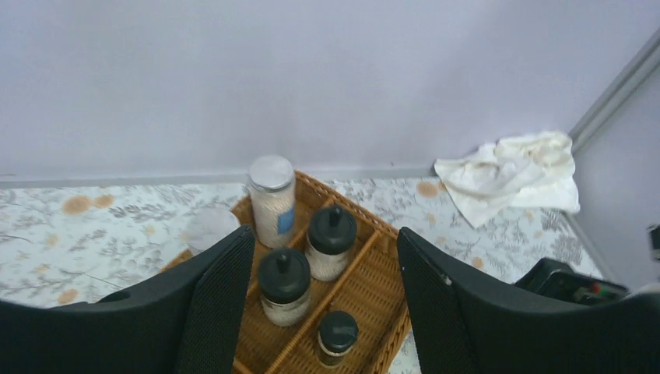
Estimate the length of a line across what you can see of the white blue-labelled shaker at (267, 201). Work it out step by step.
Physical size ≈ 5.8 cm
Endpoints: (251, 201), (295, 201)
Apparent size = 295 - 251 = 44 px
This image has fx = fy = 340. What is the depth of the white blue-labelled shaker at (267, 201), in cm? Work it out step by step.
Depth = focal length · physical size / apparent size = 340 · 5.8 / 44 = 44.8 cm
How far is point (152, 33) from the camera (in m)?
0.415
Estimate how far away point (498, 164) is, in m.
0.634
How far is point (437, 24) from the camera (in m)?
0.456
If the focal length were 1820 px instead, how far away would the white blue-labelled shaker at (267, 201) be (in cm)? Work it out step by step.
Depth = focal length · physical size / apparent size = 1820 · 5.8 / 44 = 239.9 cm
